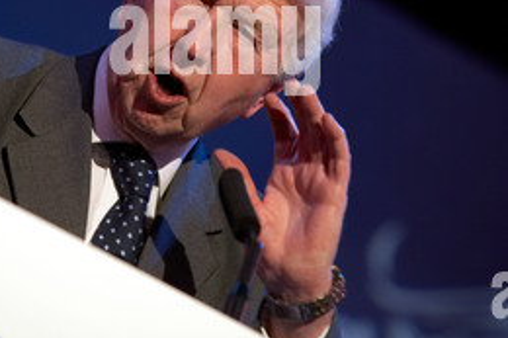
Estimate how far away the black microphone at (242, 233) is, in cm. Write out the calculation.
Edge pixels: (232, 168), (240, 321)
Real size parallel to the image plane: about 11.2 cm
Apparent size = sqrt((240 - 232)^2 + (321 - 168)^2) = 153 px
Focal length: about 7880 px
Depth = focal length * real size / apparent size = 7880 * 11.2 / 153 = 576.8 cm
